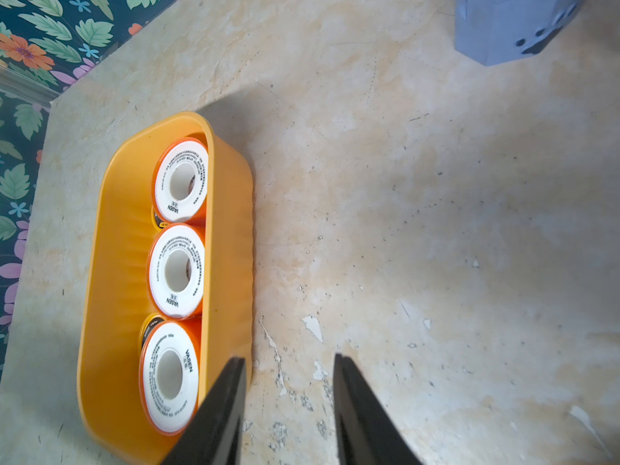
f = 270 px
> Estimate how far from the lens the storage box located at 117,255 is.
10.9 in
> To get my fingers lined up with the storage box located at 117,255, which way and how far do I move sideways?
6.6 in left
